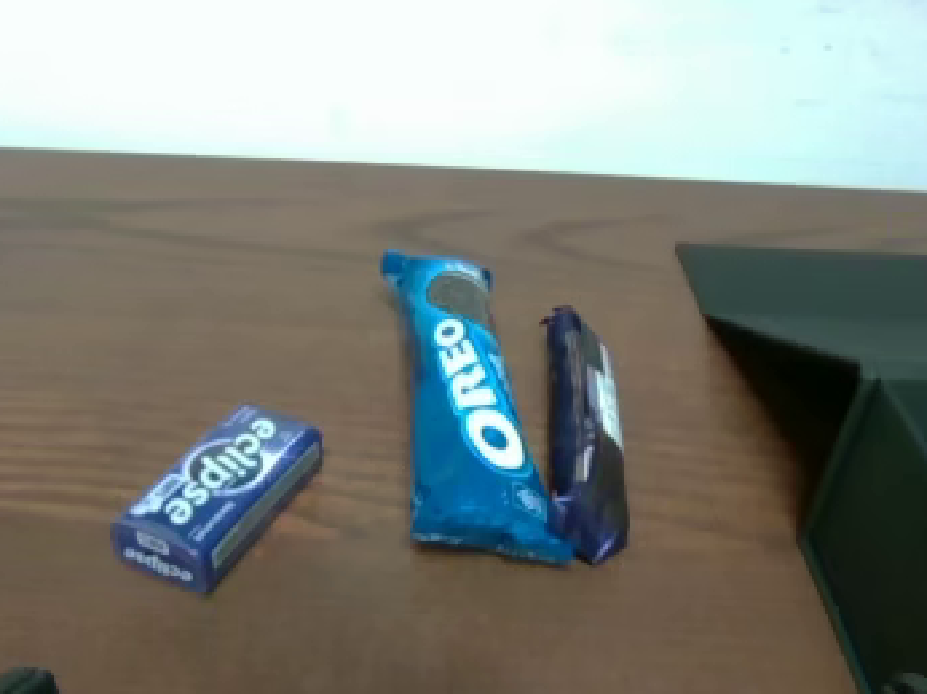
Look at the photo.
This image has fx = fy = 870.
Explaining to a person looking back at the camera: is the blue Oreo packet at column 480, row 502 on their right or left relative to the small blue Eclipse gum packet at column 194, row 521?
Left.
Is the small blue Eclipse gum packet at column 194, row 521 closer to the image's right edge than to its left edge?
No.
